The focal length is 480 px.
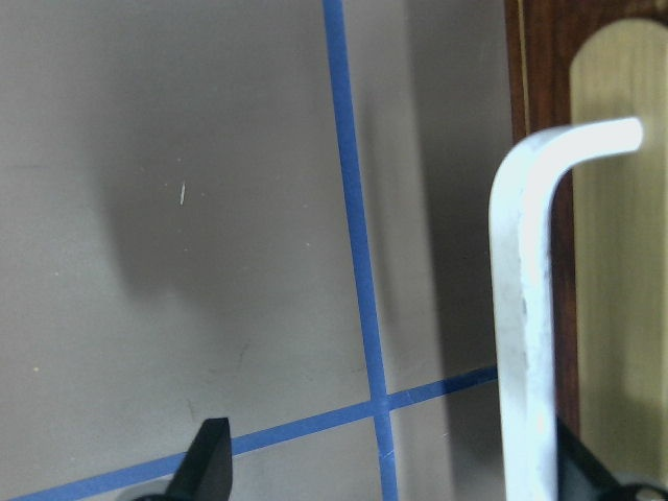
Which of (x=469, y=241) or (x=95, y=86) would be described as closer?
(x=95, y=86)

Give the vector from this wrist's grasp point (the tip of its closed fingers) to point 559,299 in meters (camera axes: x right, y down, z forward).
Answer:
(0.083, -0.038, 0.046)

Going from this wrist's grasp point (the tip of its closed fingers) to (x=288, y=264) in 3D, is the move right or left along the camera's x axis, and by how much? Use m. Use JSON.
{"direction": "left", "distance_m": 0.037}

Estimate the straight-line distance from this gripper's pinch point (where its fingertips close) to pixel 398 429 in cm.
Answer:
13.4

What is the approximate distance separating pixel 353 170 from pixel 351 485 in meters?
0.180

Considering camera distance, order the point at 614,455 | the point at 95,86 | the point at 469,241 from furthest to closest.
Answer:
1. the point at 469,241
2. the point at 95,86
3. the point at 614,455

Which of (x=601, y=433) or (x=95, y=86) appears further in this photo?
(x=95, y=86)

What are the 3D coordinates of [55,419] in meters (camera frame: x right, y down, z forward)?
(-0.131, 0.078, 0.226)

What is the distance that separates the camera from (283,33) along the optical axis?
22.9cm

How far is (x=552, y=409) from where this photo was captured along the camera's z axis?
0.443ft

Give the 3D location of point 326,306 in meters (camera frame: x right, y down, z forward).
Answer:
(-0.006, 0.029, 0.257)

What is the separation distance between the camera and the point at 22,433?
22.2cm

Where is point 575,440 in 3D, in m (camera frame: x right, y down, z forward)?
(0.062, 0.049, 0.125)

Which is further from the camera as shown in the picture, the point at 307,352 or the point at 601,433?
the point at 307,352

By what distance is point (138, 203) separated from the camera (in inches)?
8.72

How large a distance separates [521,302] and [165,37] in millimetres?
185

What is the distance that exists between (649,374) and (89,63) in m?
0.240

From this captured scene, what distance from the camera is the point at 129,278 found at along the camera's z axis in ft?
0.740

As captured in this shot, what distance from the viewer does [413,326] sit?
0.904 ft

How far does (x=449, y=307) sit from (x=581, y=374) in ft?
0.367

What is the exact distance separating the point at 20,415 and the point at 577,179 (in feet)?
0.831

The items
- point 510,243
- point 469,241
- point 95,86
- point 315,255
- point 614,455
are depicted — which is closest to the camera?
point 510,243

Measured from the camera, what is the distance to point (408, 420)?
285 mm

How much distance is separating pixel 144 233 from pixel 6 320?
2.75 inches

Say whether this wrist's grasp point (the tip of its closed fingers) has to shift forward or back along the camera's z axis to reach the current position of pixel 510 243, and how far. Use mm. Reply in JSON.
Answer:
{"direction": "back", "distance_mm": 25}

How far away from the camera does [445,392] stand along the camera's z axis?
0.948 ft

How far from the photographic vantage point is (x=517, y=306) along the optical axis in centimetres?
13.5
